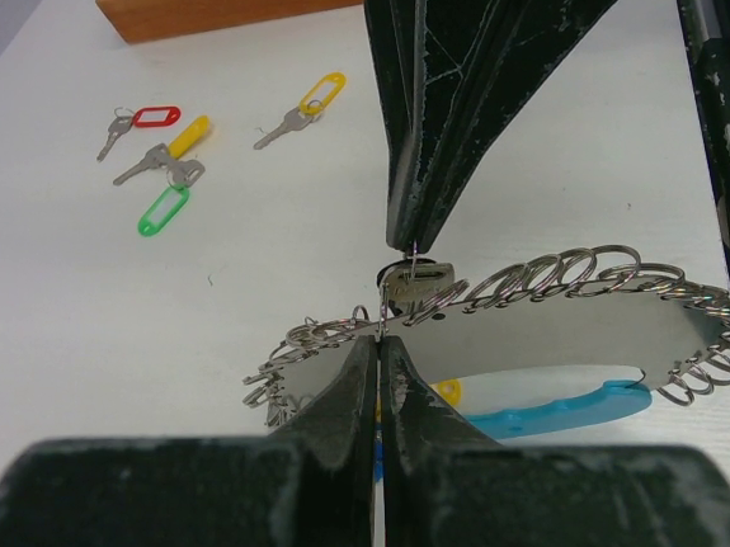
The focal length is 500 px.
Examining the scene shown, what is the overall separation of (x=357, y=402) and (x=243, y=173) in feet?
1.04

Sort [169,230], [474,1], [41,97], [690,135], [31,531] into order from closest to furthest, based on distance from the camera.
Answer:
1. [31,531]
2. [474,1]
3. [690,135]
4. [169,230]
5. [41,97]

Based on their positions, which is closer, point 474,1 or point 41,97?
point 474,1

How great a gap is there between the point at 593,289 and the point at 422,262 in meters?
0.05

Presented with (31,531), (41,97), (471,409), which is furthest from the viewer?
(41,97)

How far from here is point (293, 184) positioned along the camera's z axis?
1.181 ft

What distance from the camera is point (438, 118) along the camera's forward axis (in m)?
0.11

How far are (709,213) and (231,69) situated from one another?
0.39 metres

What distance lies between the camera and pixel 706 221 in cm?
26.1

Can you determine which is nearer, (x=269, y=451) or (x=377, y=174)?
(x=269, y=451)

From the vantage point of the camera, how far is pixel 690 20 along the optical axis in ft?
1.11

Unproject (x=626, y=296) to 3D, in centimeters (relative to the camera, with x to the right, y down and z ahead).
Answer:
(7.4, 0.6, 13.6)

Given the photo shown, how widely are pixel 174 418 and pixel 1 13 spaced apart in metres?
0.61

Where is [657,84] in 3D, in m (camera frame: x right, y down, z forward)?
(0.192, -0.124, 0.316)

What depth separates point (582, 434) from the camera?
22.6cm

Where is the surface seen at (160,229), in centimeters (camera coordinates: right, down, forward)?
(-15.2, -3.3, 37.4)

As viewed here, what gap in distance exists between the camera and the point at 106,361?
32.7 cm

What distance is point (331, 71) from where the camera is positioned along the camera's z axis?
1.355ft

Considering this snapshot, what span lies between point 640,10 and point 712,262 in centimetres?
21.4

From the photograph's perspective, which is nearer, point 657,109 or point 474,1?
point 474,1

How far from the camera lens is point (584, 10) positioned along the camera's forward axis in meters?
0.09

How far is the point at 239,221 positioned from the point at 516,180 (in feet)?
0.63

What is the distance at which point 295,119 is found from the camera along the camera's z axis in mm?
393
